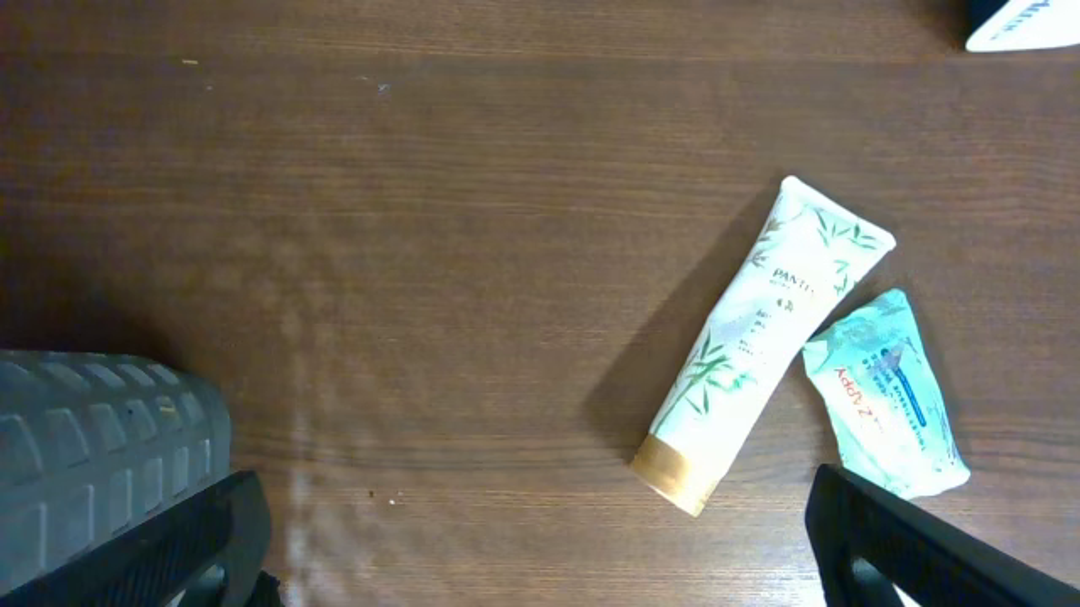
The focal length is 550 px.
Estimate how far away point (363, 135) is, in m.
0.357
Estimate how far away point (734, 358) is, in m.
0.317
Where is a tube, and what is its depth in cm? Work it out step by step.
Location: (819, 247)
Edges: (644, 480), (843, 207)
Apparent size = √((843 − 644)² + (480 − 207)²) = 338 px
Actual size ≈ 21.1 cm
Distance from the camera = focal length × actual size ÷ apparent size = 550 × 21.1 ÷ 338 = 34.3 cm
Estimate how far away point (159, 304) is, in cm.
35.2
